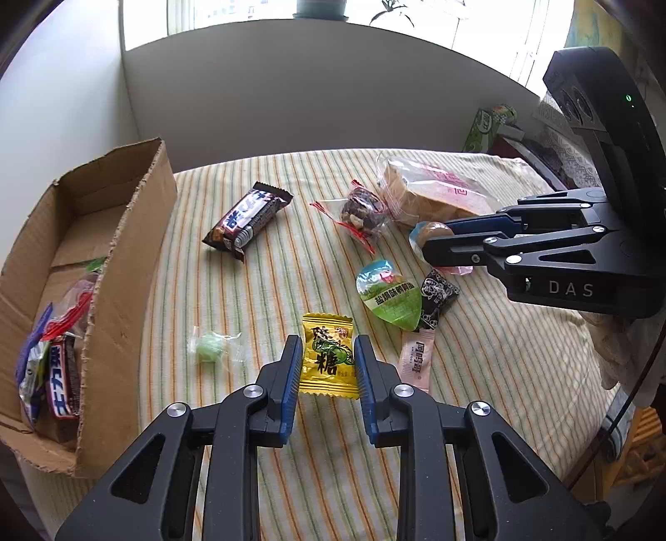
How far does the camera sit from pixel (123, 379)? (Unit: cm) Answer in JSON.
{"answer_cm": 9.7}
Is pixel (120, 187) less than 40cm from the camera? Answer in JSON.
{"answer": true}
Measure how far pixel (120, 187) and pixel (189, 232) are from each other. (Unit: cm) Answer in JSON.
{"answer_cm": 11.3}
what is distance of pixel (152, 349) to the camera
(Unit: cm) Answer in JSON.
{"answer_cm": 13.1}
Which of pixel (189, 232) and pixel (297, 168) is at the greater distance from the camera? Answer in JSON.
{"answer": "pixel (297, 168)"}
